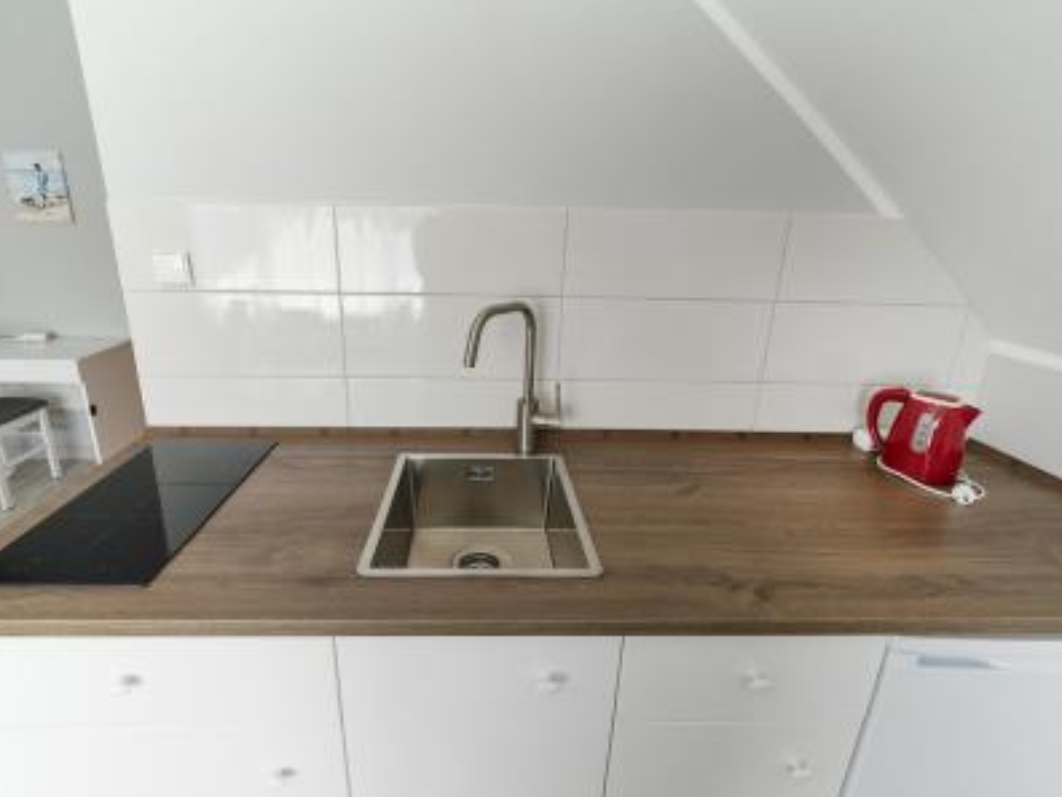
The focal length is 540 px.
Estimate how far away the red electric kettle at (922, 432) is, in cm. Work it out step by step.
Edge pixels: (863, 416), (966, 450)
Real span ≈ 22.6 cm
Apparent span = √((966 - 863)² + (450 - 416)²) = 108 px
Distance = focal length · real span / apparent span = 540 · 22.6 / 108 = 113.0 cm
